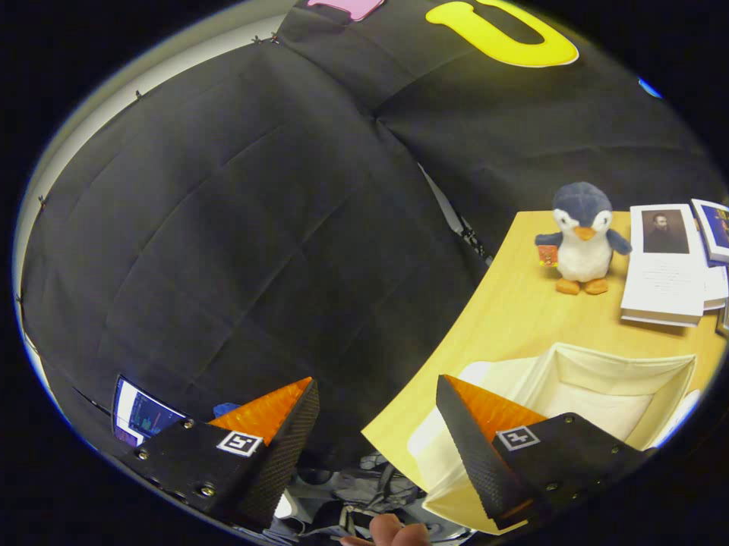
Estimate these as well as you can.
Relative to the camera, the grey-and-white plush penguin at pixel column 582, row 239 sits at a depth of 27cm.
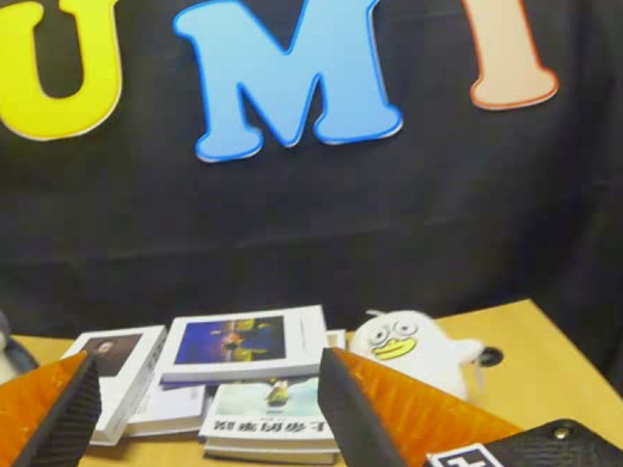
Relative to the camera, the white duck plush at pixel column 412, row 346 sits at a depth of 52cm.
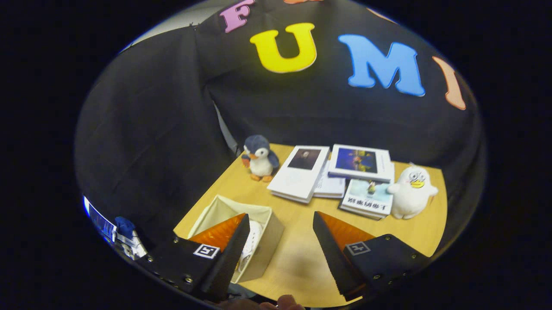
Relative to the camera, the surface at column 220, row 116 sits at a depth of 109cm.
